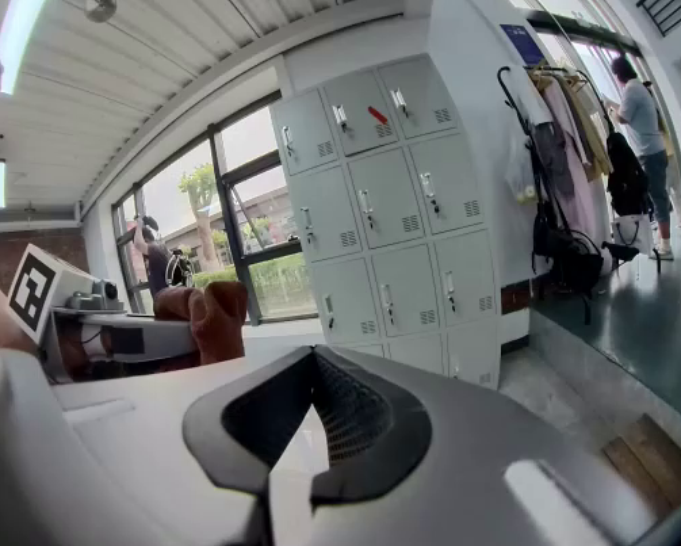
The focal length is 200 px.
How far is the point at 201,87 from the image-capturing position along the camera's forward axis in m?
1.16

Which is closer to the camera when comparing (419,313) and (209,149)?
(419,313)

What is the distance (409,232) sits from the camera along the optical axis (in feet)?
2.95

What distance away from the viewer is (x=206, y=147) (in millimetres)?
1747

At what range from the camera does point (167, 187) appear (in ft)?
6.48

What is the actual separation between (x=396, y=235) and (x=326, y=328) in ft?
1.92

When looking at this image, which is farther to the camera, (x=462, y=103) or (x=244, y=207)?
(x=244, y=207)

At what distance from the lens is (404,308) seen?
0.98m

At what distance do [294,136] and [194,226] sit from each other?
1.88 meters

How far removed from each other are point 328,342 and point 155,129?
2734 mm

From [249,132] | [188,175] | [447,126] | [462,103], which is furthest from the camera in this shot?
[188,175]

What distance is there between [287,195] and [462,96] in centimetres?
159.2

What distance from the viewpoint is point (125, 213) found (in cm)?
216.0

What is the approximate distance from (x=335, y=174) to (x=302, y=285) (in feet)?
3.71

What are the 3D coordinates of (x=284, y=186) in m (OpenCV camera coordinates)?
(-0.490, -0.776, 1.675)

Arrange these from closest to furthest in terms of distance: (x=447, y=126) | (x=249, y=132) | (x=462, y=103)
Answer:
(x=447, y=126), (x=462, y=103), (x=249, y=132)

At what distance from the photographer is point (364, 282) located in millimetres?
984

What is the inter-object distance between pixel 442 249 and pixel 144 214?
11.968ft

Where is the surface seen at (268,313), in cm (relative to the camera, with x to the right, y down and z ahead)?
(-70.7, 41.8, 195.7)

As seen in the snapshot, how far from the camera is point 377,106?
2.576 feet

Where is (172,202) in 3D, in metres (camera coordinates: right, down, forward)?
(-2.151, -0.866, 2.002)

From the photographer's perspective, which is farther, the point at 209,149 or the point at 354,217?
the point at 209,149

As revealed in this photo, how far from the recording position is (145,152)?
153.4cm
